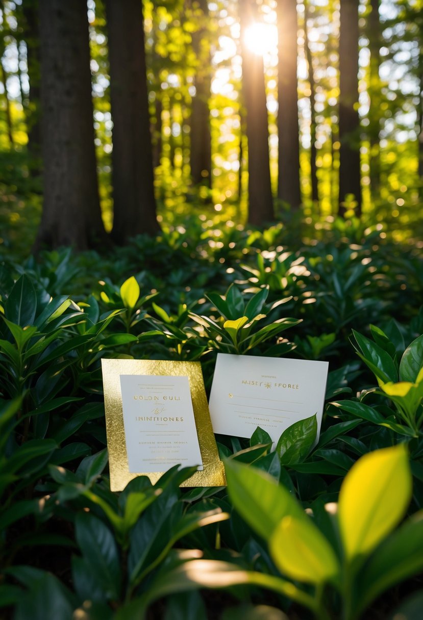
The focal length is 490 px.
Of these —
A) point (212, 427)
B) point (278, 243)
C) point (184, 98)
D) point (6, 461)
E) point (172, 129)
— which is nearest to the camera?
point (6, 461)

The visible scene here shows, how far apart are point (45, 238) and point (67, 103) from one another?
5.23 ft

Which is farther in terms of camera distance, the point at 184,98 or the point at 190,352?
the point at 184,98

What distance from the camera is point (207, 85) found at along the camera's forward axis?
46.7 ft

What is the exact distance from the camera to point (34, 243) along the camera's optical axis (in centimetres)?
575

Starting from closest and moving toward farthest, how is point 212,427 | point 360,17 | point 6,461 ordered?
point 6,461 < point 212,427 < point 360,17

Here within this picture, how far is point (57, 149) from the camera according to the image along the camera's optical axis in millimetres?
5746

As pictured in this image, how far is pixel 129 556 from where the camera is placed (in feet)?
3.32

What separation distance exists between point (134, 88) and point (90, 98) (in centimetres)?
105

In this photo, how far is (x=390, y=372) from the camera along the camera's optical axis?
1.46 metres

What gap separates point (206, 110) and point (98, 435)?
14465 millimetres

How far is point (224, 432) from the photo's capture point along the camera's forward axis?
1662 mm

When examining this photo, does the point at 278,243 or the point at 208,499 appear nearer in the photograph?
the point at 208,499

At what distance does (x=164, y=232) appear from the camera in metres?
4.51

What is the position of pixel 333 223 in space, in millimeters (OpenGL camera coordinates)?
(1400, 993, -5578)

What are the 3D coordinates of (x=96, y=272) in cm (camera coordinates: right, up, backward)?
(-95, 31, -402)

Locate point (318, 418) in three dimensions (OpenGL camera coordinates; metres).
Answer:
(0.35, -0.36, -1.59)

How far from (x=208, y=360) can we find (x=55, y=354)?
0.73 metres

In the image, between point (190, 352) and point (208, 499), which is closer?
point (208, 499)

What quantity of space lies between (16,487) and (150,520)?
35 centimetres

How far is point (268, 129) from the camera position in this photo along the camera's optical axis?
8672 millimetres

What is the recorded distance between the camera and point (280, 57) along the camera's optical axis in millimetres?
9320

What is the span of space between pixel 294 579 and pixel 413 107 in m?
13.4
